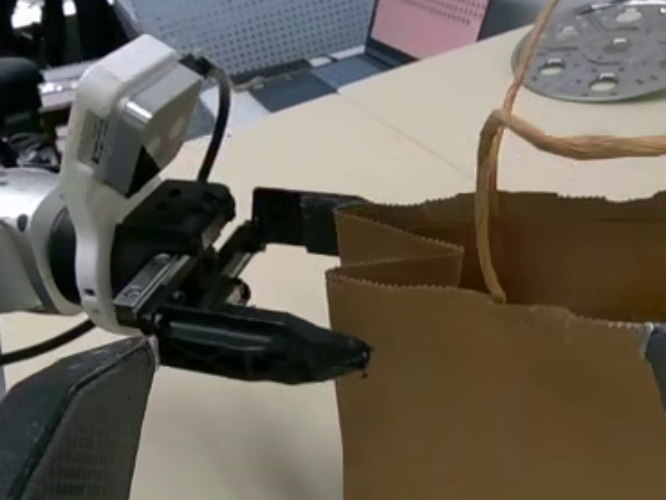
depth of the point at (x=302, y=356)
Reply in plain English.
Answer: The point at (x=302, y=356) has a depth from the camera of 22.4 centimetres.
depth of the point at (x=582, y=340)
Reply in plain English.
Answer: The point at (x=582, y=340) has a depth from the camera of 20.9 centimetres.
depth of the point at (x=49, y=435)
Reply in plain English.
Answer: The point at (x=49, y=435) has a depth from the camera of 6.8 centimetres.
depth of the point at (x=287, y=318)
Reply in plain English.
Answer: The point at (x=287, y=318) has a depth from the camera of 23.1 centimetres.
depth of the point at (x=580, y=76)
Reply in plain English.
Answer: The point at (x=580, y=76) has a depth from the camera of 70.4 centimetres.
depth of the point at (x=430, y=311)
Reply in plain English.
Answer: The point at (x=430, y=311) has a depth from the camera of 22.3 centimetres.
